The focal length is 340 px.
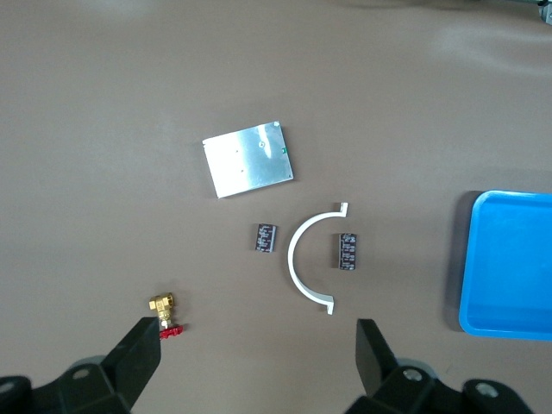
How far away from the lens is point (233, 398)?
2.046ft

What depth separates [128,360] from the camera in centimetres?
12.0

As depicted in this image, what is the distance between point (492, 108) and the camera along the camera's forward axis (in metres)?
0.597

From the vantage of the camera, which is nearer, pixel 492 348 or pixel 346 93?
pixel 346 93

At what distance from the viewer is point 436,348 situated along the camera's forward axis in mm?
628

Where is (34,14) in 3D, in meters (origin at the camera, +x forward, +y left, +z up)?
(0.562, 0.413, 0.332)

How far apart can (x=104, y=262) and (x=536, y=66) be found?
2.791ft

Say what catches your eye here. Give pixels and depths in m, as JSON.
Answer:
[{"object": "tray", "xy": [510, 263], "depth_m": 0.616}]

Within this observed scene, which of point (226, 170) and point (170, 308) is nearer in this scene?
point (226, 170)

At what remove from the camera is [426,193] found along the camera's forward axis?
0.605 m

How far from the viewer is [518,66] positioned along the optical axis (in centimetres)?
59.3

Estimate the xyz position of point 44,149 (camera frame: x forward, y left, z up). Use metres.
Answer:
(0.580, 0.410, 0.107)

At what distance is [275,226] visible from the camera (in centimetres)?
57.9

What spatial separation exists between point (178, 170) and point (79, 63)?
24.8 centimetres

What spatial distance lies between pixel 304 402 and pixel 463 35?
0.729 metres

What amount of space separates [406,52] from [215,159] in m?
0.385

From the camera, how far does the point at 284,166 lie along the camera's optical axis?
1.819 feet
